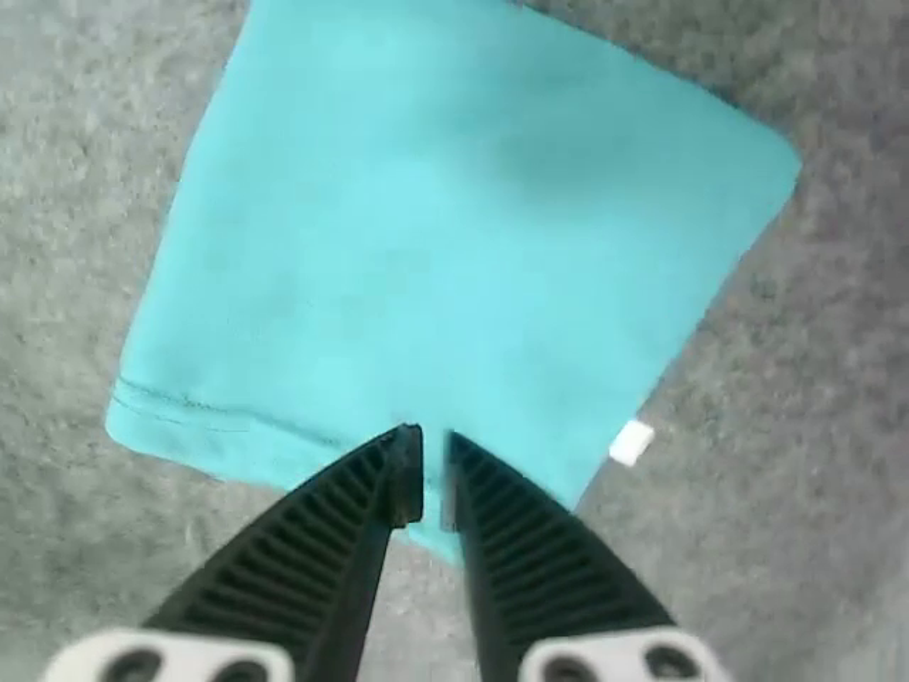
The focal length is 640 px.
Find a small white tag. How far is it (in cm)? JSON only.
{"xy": [631, 445], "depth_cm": 22.0}
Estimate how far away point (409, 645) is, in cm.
25.3
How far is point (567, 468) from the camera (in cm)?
22.2
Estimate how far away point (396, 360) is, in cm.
21.6
